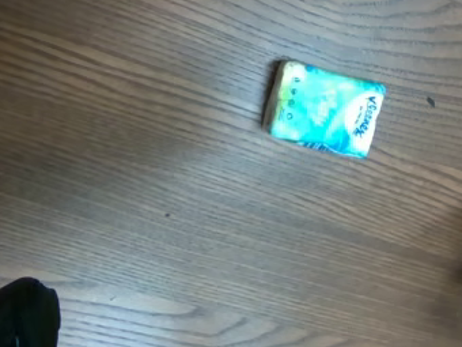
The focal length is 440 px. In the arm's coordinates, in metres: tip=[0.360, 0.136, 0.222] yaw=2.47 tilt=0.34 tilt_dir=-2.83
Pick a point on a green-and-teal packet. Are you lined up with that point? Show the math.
Green-and-teal packet: at (322, 102)
Going straight down, the gripper lands at: (200, 142)
Error right in the picture: about 0.080 m
Error up in the picture: about 0.029 m
Picture right, in the arm's axes = (cos(yaw), sin(yaw)) = (cos(2.47), sin(2.47)) = (-0.783, 0.622)
Picture up, in the arm's axes = (-sin(yaw), cos(yaw)) = (-0.622, -0.783)
Move = error right * picture right + error up * picture up = 0.080 * (-0.783, 0.622) + 0.029 * (-0.622, -0.783) = (-0.081, 0.027) m
Target = tip + move = (0.360, 0.136) + (-0.081, 0.027) = (0.279, 0.163) m
Distance to move = sqrt((-0.081)^2 + 0.027^2) = 0.085 m
Lined up (within 0.02 m)? 0.085 >= 0.02, so no
